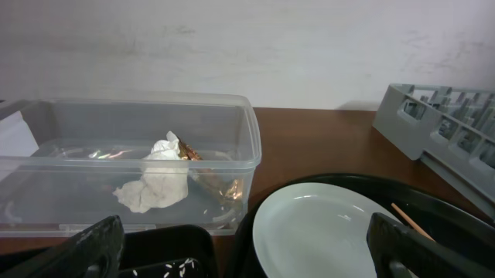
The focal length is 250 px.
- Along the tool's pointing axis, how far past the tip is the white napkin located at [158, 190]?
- About 13.5cm, forward only.
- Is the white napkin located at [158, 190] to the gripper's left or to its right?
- The white napkin located at [158, 190]? left.
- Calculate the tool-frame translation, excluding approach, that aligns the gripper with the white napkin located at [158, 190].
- Go 9.0cm left and 8.6cm down.
